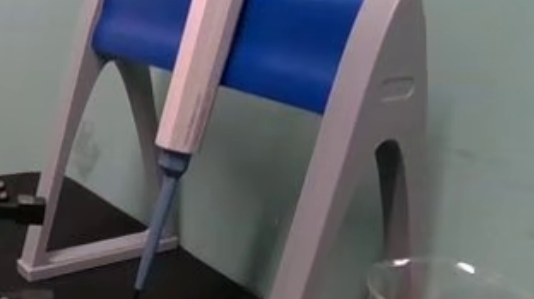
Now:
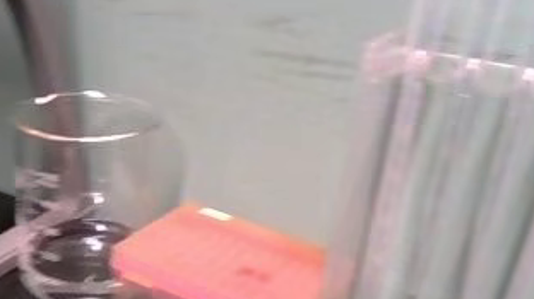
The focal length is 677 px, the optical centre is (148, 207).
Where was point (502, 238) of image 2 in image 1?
out of view
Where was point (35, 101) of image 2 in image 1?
[388, 264]
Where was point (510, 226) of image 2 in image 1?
out of view
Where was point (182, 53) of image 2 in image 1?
out of view
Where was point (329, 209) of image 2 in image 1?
out of view
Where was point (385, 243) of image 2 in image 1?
out of view
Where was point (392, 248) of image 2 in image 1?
out of view
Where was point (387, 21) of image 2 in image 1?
out of view
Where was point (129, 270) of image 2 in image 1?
out of view
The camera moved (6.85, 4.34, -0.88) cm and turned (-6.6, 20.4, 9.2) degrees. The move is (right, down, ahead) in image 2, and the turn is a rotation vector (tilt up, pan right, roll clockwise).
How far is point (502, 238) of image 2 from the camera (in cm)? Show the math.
In image 1: out of view, so can't triangulate
Depth ≈ 35.2 cm
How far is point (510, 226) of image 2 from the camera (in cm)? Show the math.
In image 1: out of view, so can't triangulate
Depth ≈ 34.9 cm
